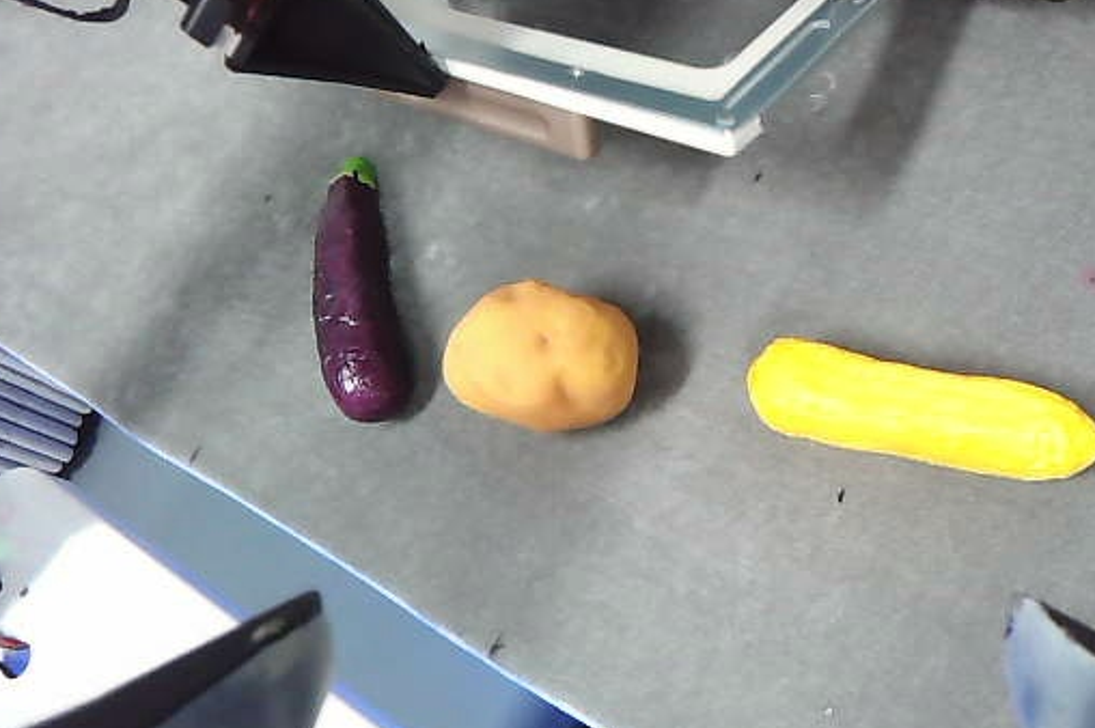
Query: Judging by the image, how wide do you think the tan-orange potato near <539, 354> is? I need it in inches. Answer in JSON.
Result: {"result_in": 3.3}
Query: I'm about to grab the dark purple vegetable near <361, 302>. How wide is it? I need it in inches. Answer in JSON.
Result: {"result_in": 1.5}
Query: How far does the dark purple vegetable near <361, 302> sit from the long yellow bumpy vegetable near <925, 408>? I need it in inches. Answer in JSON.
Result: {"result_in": 10.9}
